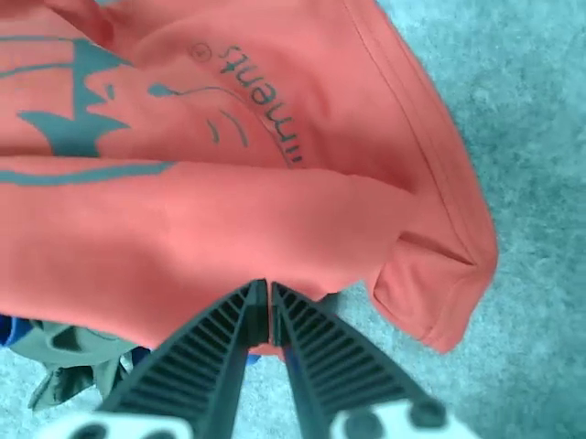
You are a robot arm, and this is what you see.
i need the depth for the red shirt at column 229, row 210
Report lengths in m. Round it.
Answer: About 0.15 m.
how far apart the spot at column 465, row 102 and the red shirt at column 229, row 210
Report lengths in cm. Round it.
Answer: I'd say 15 cm.
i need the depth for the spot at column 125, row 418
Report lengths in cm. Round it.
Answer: Its depth is about 7 cm.
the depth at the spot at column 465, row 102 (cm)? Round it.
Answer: 22 cm.
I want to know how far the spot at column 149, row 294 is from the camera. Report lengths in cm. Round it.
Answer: Approximately 14 cm.
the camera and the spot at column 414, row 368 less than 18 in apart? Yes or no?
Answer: Yes
